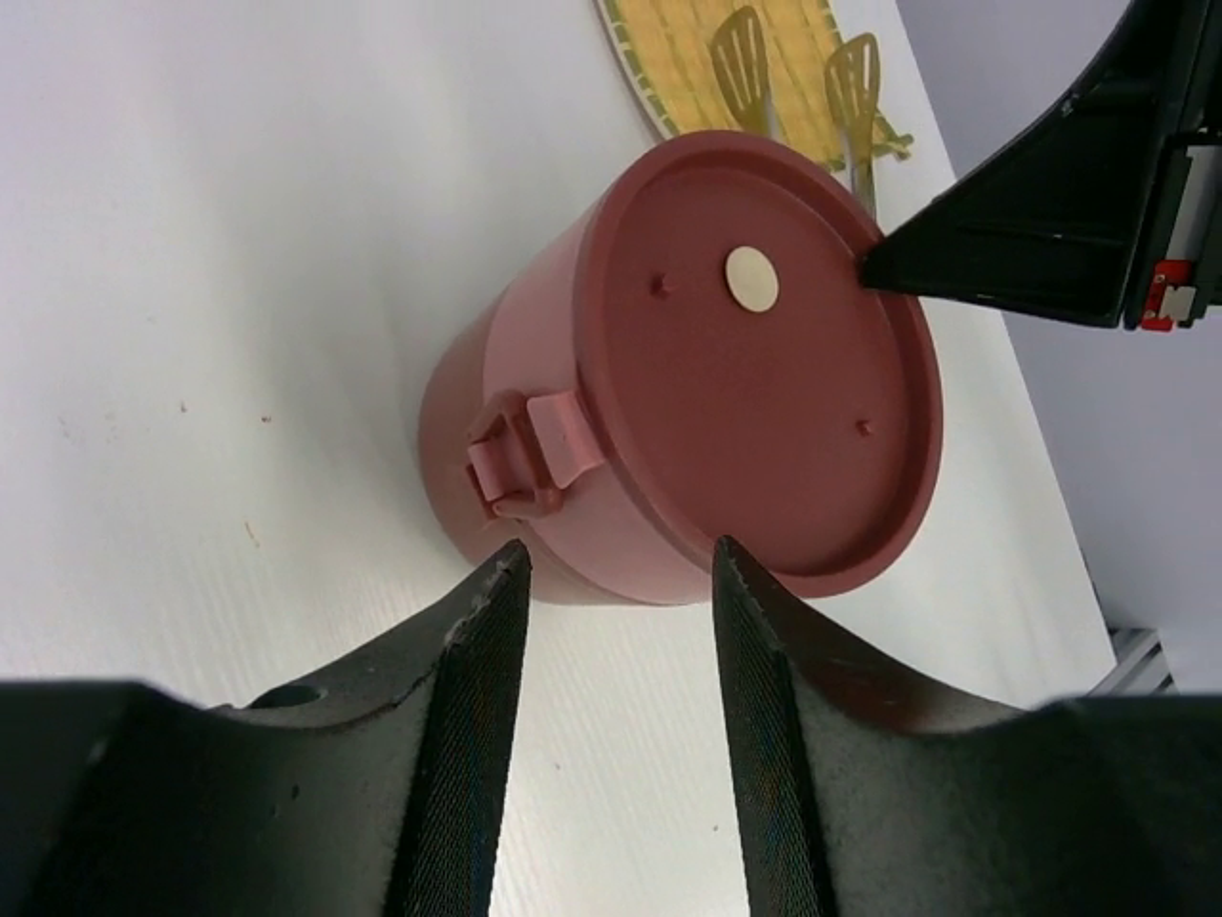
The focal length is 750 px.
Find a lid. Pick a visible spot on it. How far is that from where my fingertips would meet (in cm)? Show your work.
Where the fingertips would meet: pixel (613, 555), depth ≈ 14.9 cm
Lid: pixel (760, 392), depth ≈ 22.7 cm
Forward = object depth - fingertip depth = 22.7 - 14.9 = 7.8 cm
Right of the fingertips ≈ 4.4 cm
Down from the fingertips ≈ -4.0 cm
Total distance = √(forward² + right² + down²) = √(7.8² + 4.4² + (-4.0)²) = 9.8 cm
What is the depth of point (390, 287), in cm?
33.5
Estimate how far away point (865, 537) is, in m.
0.240
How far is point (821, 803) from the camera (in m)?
0.064
